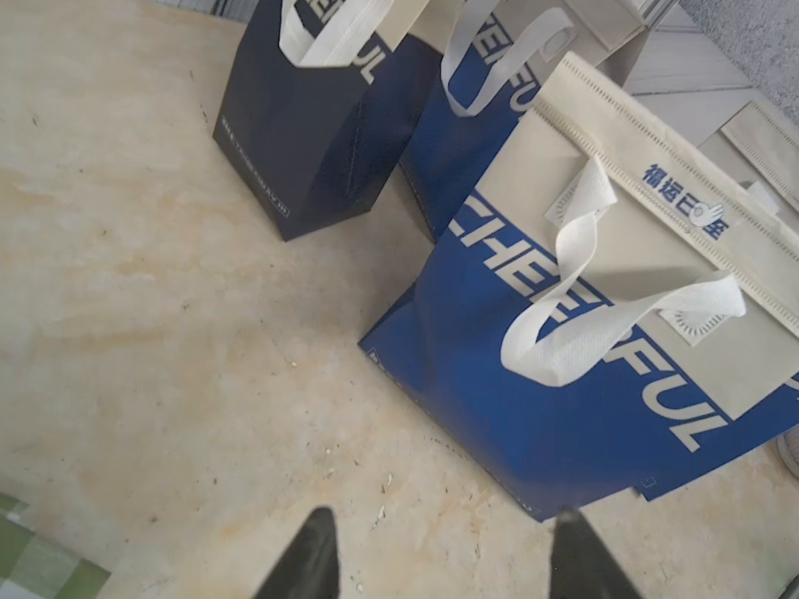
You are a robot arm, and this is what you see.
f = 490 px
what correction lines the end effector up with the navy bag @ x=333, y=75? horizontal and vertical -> Move 0.06 m left and 0.03 m up to align with the navy bag @ x=333, y=75.
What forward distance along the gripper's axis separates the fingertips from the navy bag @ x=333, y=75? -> 0.27 m ahead.
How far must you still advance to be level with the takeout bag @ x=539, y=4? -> Approximately 0.38 m.
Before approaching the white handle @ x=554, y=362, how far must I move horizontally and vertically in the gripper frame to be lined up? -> In gripper coordinates, pointing the fingers straight at the white handle @ x=554, y=362 calls for a shift of 0.06 m right and 0.08 m down.
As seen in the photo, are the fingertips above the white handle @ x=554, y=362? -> No.
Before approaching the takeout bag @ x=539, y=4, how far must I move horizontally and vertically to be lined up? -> Shift 0.09 m right and 0.07 m up.
